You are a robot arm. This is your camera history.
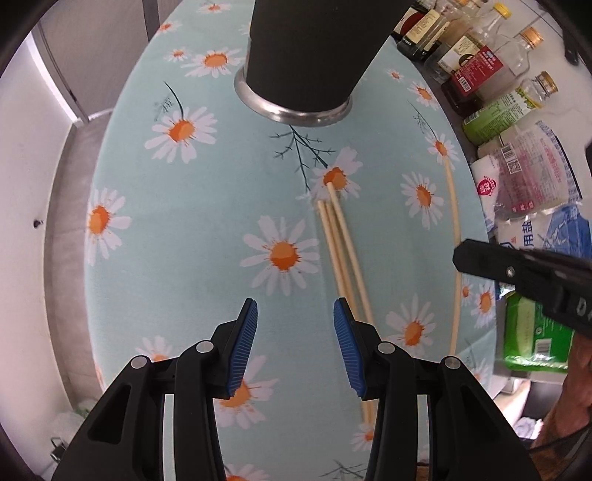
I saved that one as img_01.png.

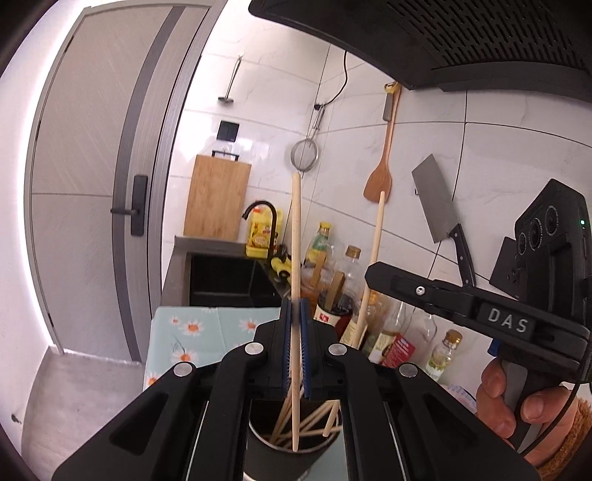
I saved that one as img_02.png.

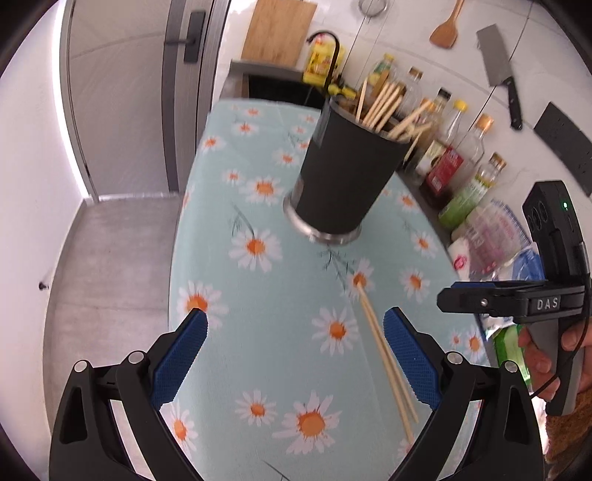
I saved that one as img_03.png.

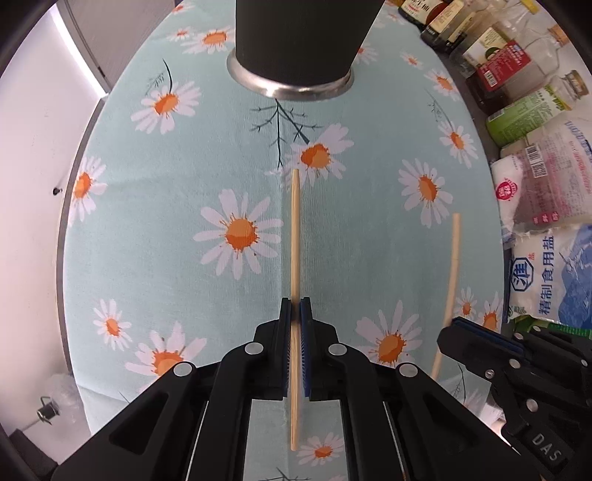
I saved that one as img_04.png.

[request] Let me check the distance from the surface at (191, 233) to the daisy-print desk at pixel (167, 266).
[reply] Roughly 27 mm.
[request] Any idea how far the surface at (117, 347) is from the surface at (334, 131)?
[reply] About 230 mm.
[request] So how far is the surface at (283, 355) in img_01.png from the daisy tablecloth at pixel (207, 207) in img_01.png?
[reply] It's about 115 mm.
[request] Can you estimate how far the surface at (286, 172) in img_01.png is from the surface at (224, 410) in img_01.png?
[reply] Around 184 mm, point to point.
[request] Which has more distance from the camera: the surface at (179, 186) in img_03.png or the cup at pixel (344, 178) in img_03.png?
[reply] The surface at (179, 186) in img_03.png, by depth.
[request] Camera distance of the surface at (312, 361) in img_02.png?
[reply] 77 mm, roughly.
